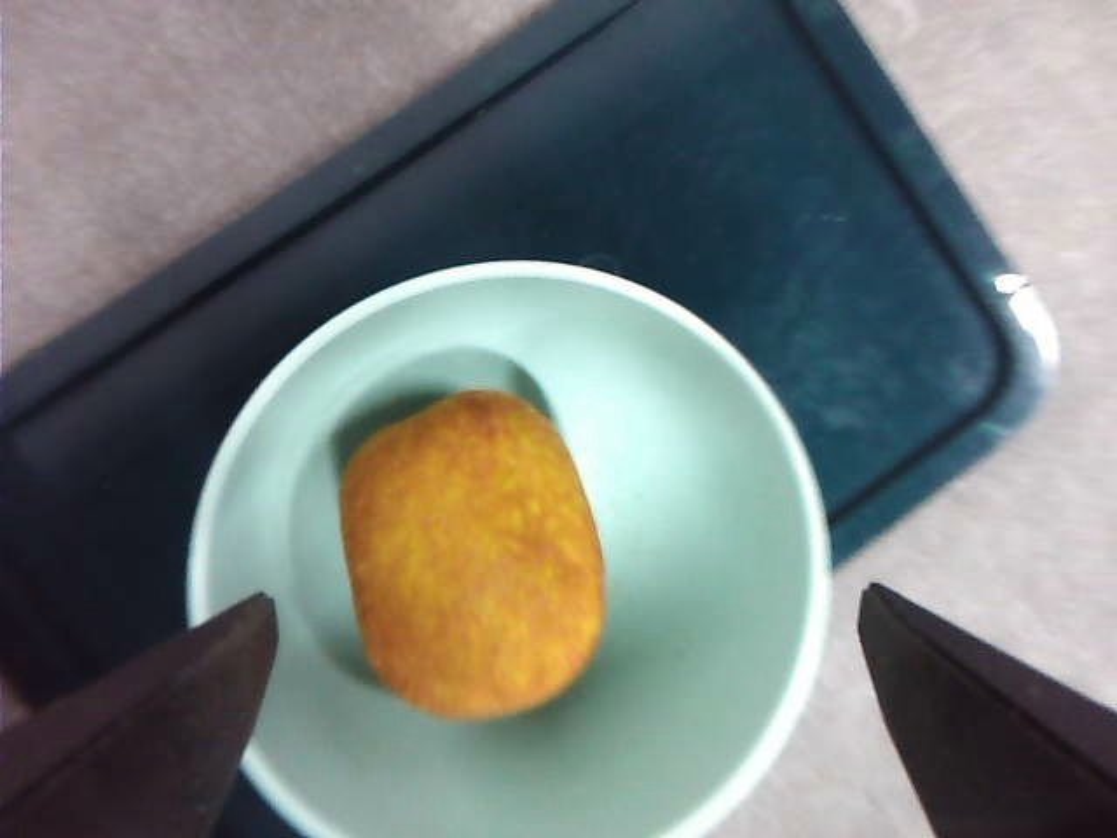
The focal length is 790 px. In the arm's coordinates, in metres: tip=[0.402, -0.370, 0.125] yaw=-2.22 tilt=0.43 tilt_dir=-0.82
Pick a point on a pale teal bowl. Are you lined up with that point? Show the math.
Pale teal bowl: pixel (698, 402)
Where the gripper would land: (560, 573)
Gap right in the image ~ 0.032 m
Gap up in the image ~ 0.038 m
Image right, in the arm's axes = (cos(yaw), sin(yaw)) = (cos(-2.22), sin(-2.22)) = (-0.605, -0.797)
Image up, in the arm's axes = (-sin(yaw), cos(yaw)) = (0.797, -0.605)
Move = gap right * image right + gap up * image up = 0.032 * (-0.605, -0.797) + 0.038 * (0.797, -0.605) = (0.011, -0.048) m
Goal = tip + move = (0.402, -0.370) + (0.011, -0.048) = (0.413, -0.418) m
Distance to move = sqrt(0.011**2 + (-0.048)**2) = 0.049 m
Lined up (within 0.02 m)? 0.049 >= 0.02, so no
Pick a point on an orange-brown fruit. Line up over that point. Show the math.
Orange-brown fruit: pixel (473, 550)
Where the gripper would land: (560, 573)
Gap right in the image ~ -0.018 m
Gap up in the image ~ 0.006 m
Image right, in the arm's axes = (cos(yaw), sin(yaw)) = (cos(-2.22), sin(-2.22)) = (-0.605, -0.797)
Image up, in the arm's axes = (-sin(yaw), cos(yaw)) = (0.797, -0.605)
Move = gap right * image right + gap up * image up = -0.018 * (-0.605, -0.797) + 0.006 * (0.797, -0.605) = (0.016, 0.011) m
Goal = tip + move = (0.402, -0.370) + (0.016, 0.011) = (0.418, -0.359) m
Distance to move = sqrt(0.016**2 + 0.011**2) = 0.019 m
Already lined up (within 0.02 m)? 0.019 < 0.02, so yes
